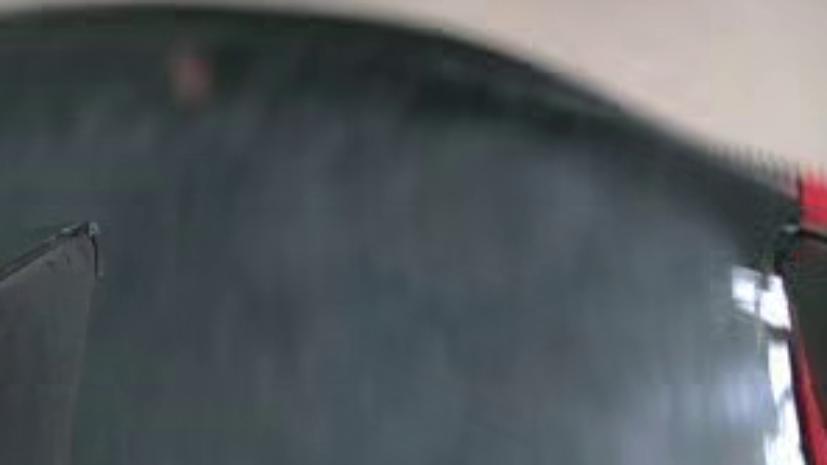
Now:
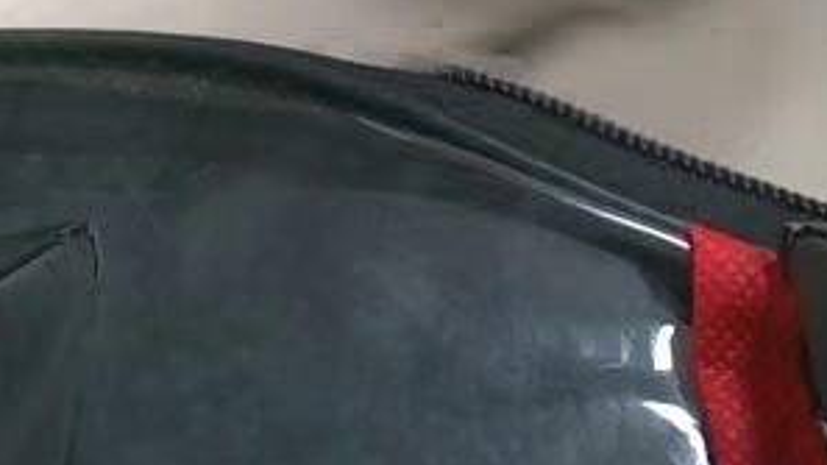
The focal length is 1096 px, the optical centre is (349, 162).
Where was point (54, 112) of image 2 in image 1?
[272, 48]
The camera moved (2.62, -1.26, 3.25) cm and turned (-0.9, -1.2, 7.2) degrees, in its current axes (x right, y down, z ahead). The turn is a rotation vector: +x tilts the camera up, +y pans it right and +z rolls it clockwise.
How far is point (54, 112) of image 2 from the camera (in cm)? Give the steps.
Same point in image 1: (272, 48)
Lens distortion: small
Without the rotation = (272, 48) rotated by (0.9, 1.2, -7.2) degrees = (280, 40)
Shift in x = 280 − 54 = 226 px
Pixels from centre = 280 − 349 = -69 px
Depth = (focal length × move right − pixels from centre × move ahead) ÷ shift = (1096 × 2.62 − (-69) × 3.25) ÷ 226 = (2871.52 − (-224.25)) ÷ 226 = 3095.77 ÷ 226 = 13.7 cm
